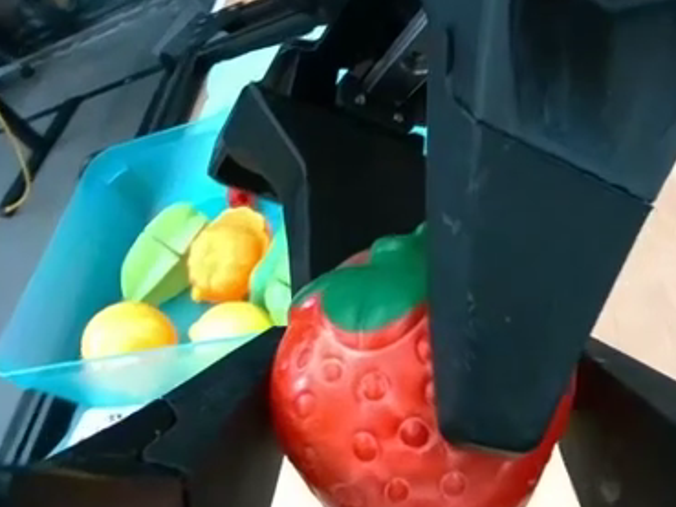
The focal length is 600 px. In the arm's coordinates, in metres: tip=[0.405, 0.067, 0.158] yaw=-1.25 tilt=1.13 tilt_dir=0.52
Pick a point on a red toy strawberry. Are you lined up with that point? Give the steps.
Red toy strawberry: pixel (424, 500)
Spot straight below the gripper: below the picture
Offset right in the picture ≈ 0.003 m
Offset up in the picture ≈ -0.032 m (measured parallel to the ground, though from here the point appears above the landing spot)
Picture right, in the arm's axes = (cos(yaw), sin(yaw)) = (cos(-1.25), sin(-1.25)) = (0.315, -0.949)
Picture up, in the arm's axes = (-sin(yaw), cos(yaw)) = (0.949, 0.315)
Move = offset right * picture right + offset up * picture up = 0.003 * (0.315, -0.949) + (-0.032) * (0.949, 0.315) = (-0.029, -0.013) m
Goal = tip + move = (0.405, 0.067) + (-0.029, -0.013) = (0.376, 0.054) m
Distance to move = sqrt((-0.029)^2 + (-0.013)^2) = 0.032 m
Lined up (within 0.02 m)? 0.032 >= 0.02, so no
